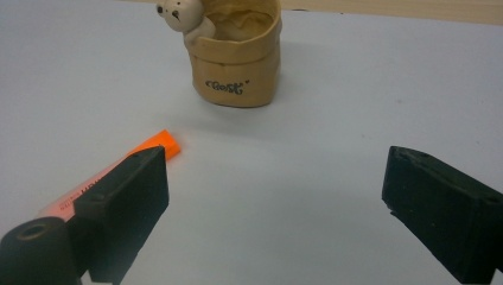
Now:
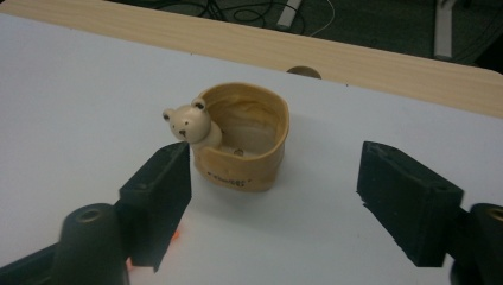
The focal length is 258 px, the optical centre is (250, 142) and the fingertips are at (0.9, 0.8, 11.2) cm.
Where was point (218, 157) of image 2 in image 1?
[213, 44]
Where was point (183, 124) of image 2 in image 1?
[175, 5]
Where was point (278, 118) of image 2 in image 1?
[270, 18]
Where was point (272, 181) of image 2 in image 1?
[271, 94]
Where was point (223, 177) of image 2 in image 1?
[221, 82]
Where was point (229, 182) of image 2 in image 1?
[227, 89]
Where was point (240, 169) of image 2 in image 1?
[236, 59]
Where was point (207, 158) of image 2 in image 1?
[202, 54]
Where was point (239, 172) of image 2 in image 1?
[235, 67]
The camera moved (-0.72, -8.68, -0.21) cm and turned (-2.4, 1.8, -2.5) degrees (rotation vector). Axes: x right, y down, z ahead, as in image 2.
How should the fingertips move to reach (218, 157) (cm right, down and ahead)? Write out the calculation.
Match in image 1: (213, 44)
Lens distortion: small
Corrected for the turn = (213, 44) rotated by (2.4, -1.8, 2.5) degrees = (209, 29)
Disparity in y = 29 - 157 = -128 px
Pixels from centre = 29 - 142 = -113 px
Depth = (focal length · move down - pixels from centre · move ahead) / disparity = (258 · (-8.68) - (-113) · (-0.21)) / (-128) = (-2239.44 - 23.73) / (-128) = -2263.17 / (-128) = 17.7 cm
Right of the camera = (x - centre x) · depth / focal length = (218 - 250) · 17.7 / 258 = -2.2 cm
Down from the camera = (y - centre y) · depth / focal length = (157 - 142) · 17.7 / 258 = 1.0 cm
Offset = (right, down, depth) - fingertips = (-2.2, 1.0, 17.7) - (0.9, 0.8, 11.2) = (-3.1, 0.2, 6.5) cm
If I closed now, would that point be between the fingertips? no
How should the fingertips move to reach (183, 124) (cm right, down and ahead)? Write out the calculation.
Match in image 1: (175, 5)
Lens distortion: small
Corrected for the turn = (175, 5) rotated by (2.4, -1.8, 2.5) degrees = (171, -14)
Disparity in y = -14 - 124 = -138 px
Pixels from centre = -14 - 142 = -156 px
Depth = (focal length · move down - pixels from centre · move ahead) / disparity = (258 · (-8.68) - (-156) · (-0.21)) / (-138) = (-2239.44 - 32.76) / (-138) = -2272.2 / (-138) = 16.5 cm
Right of the camera = (x - centre x) · depth / focal length = (183 - 250) · 16.5 / 258 = -4.3 cm
Down from the camera = (y - centre y) · depth / focal length = (124 - 142) · 16.5 / 258 = -1.2 cm
Offset = (right, down, depth) - fingertips = (-4.3, -1.2, 16.5) - (0.9, 0.8, 11.2) = (-5.2, -2.0, 5.3) cm
If I closed now, would that point be between the fingertips? no
